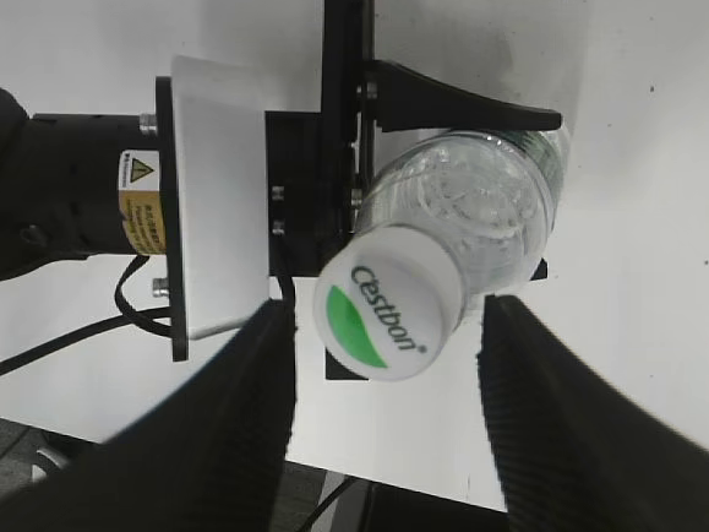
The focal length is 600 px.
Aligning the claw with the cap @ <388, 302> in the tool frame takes 0.000 metres to the left and 0.006 metres up.
